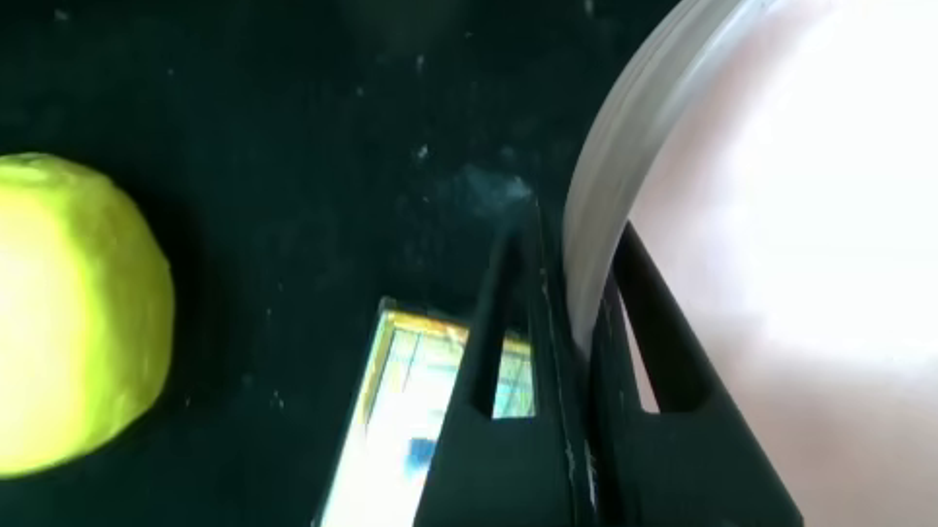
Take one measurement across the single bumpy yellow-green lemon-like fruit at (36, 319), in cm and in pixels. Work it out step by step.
True size ≈ 7.7 cm
Edge pixels: (36, 154), (36, 471)
Size in pixels = 471 - 154 = 317 px
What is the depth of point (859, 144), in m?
0.130
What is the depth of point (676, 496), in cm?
6.7
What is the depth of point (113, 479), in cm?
19.8
